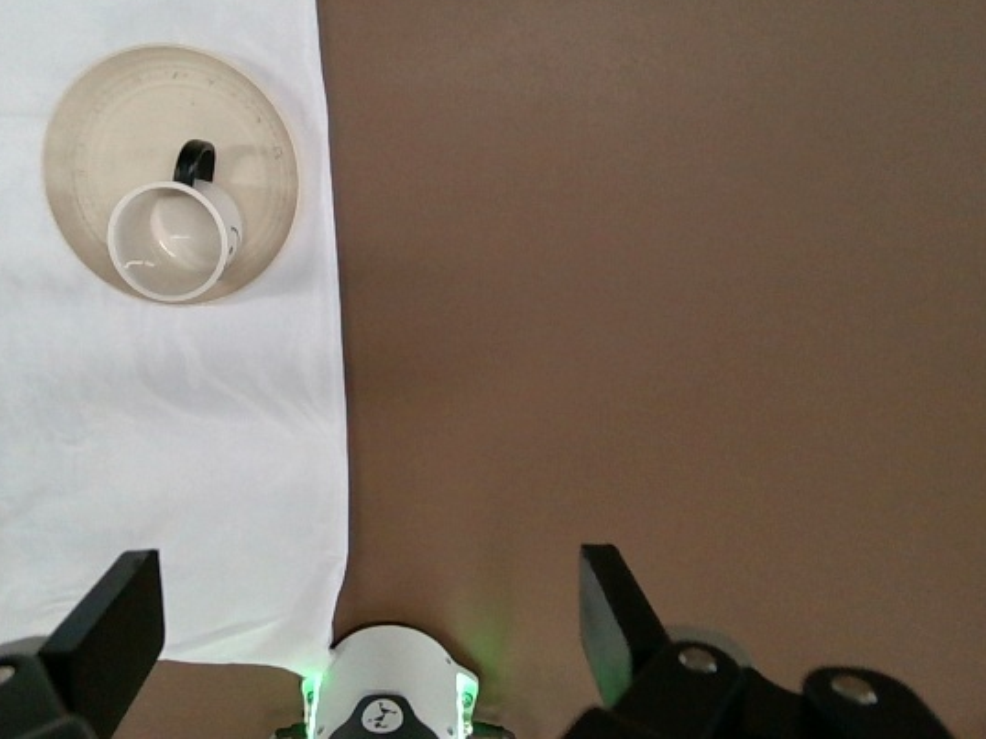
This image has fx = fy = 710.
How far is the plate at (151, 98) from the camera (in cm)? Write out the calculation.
True size: about 21.9 cm
Edge pixels: (44, 174), (297, 174)
Size in pixels = 297 - 44 = 253 px
Depth = focal length * true size / size in pixels = 710 * 21.9 / 253 = 61.5 cm
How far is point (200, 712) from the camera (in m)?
0.764
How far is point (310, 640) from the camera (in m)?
0.739
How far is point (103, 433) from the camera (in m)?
0.687
